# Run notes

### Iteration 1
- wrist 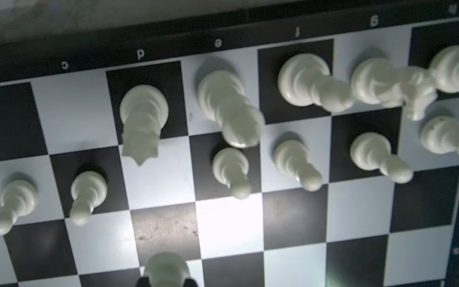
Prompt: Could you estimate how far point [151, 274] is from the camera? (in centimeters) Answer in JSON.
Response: {"answer_cm": 10.1}

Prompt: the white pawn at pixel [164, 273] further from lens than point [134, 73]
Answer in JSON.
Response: {"answer": false}


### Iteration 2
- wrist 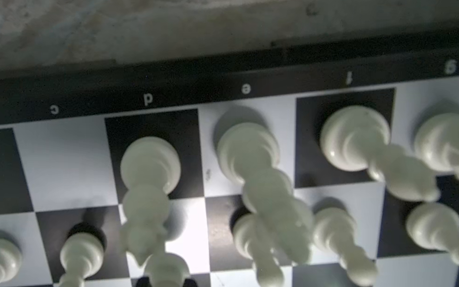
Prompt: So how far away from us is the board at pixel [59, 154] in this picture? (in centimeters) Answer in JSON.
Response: {"answer_cm": 10.0}

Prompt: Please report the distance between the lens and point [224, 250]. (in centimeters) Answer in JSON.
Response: {"answer_cm": 12.5}

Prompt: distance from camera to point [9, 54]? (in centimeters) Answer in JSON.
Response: {"answer_cm": 9.9}

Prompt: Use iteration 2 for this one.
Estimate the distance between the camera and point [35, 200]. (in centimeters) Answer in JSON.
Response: {"answer_cm": 10.4}


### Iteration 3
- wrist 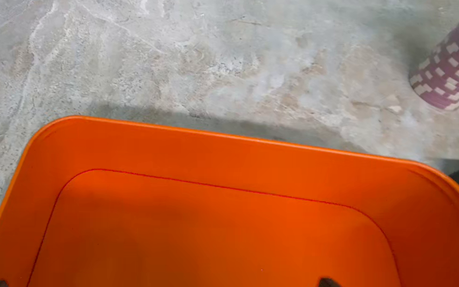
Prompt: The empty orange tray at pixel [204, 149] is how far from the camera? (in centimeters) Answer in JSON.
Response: {"answer_cm": 15.1}

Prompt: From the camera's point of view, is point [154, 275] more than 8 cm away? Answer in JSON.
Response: {"answer": true}


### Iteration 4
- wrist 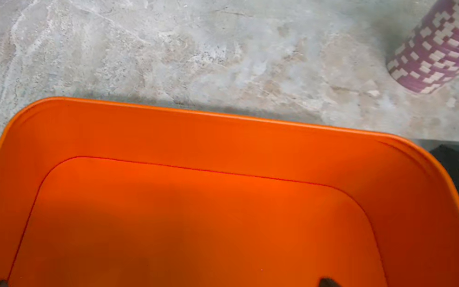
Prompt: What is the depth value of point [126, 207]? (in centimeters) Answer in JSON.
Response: {"answer_cm": 16.6}

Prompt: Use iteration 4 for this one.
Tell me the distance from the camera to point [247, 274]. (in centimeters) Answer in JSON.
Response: {"answer_cm": 16.5}

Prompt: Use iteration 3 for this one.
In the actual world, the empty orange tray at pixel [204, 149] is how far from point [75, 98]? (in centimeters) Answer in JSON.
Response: {"answer_cm": 11.2}

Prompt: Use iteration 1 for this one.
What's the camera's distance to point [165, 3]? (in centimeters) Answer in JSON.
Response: {"answer_cm": 13.1}

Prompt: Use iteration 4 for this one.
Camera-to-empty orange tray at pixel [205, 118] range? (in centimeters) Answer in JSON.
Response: {"answer_cm": 14.0}

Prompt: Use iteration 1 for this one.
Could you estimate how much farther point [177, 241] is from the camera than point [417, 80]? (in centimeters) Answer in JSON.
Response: {"answer_cm": 3.9}

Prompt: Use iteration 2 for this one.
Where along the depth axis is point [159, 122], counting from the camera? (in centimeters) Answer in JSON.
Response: {"answer_cm": 10.2}

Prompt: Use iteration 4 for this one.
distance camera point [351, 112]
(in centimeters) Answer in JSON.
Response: {"answer_cm": 23.8}

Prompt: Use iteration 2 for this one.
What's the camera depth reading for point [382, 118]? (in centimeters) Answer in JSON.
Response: {"answer_cm": 10.9}

